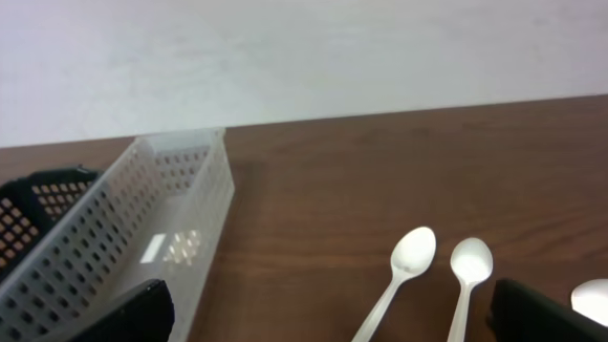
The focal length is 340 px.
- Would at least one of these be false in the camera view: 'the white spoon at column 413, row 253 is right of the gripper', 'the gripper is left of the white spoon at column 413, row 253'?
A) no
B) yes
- A)
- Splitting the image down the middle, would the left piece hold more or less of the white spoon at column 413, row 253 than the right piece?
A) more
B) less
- B)
